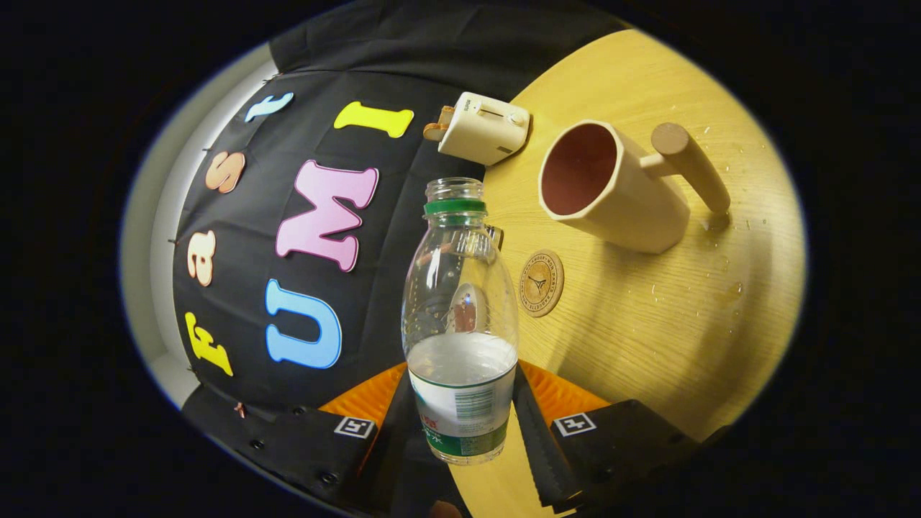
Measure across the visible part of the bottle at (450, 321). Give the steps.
True span: about 5.6 cm
Edge pixels: (401, 321), (516, 321)
Span in pixels = 516 - 401 = 115 px
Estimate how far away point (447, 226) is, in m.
0.108
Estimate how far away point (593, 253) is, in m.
0.284
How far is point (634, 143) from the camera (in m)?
0.131
